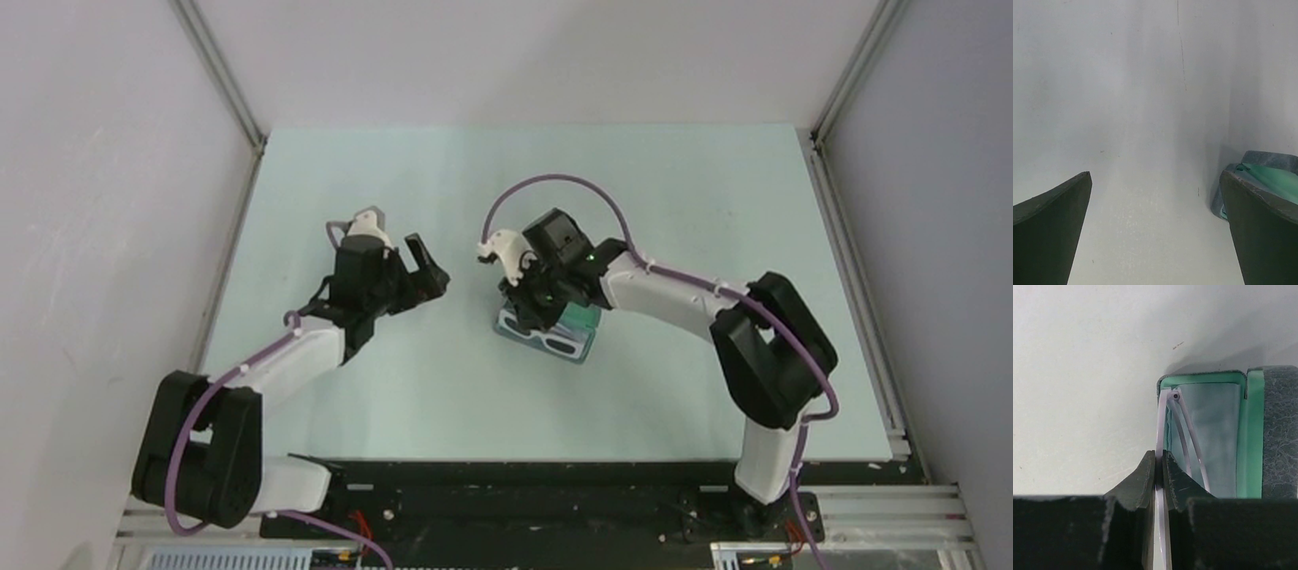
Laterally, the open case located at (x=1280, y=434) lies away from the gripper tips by 2.3 inches right.
